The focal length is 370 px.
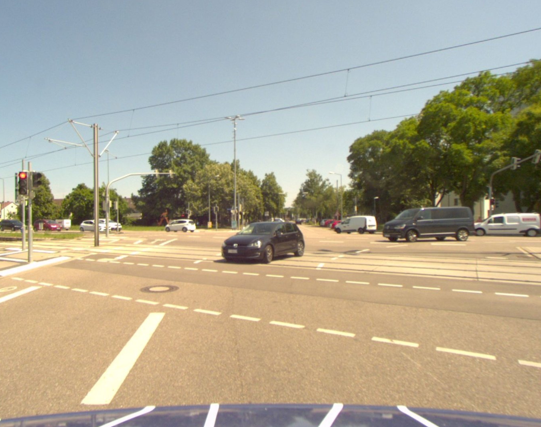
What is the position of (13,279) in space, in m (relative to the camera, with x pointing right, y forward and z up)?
(-7.29, 9.25, -1.87)

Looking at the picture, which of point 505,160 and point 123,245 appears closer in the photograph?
point 123,245

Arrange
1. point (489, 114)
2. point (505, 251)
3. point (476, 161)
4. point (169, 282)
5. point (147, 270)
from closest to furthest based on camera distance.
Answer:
point (169, 282) < point (147, 270) < point (505, 251) < point (476, 161) < point (489, 114)

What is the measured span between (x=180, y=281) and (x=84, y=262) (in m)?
6.06

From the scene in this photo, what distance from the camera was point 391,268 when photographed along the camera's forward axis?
12777 mm

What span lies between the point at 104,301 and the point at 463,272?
403 inches

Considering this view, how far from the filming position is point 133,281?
30.9 feet

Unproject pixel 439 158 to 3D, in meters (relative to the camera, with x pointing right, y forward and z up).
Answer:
(19.21, 46.75, 6.42)

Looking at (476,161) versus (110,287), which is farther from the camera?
(476,161)

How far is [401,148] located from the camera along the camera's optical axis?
44.3m

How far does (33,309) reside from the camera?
247 inches

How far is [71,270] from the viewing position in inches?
440

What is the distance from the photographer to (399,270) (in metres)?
12.1

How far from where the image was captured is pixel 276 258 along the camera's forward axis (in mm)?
13316

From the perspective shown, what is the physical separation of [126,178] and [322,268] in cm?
2452

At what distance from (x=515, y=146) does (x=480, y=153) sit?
3.89 m

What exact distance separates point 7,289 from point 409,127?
146 ft

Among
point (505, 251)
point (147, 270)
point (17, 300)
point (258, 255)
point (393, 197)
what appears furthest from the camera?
point (393, 197)

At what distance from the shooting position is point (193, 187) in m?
62.1

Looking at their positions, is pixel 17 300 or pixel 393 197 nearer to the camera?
pixel 17 300

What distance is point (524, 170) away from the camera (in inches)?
1338

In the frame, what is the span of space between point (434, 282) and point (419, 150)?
3712cm

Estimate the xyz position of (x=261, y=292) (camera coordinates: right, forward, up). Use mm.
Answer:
(-278, 8244, -1775)
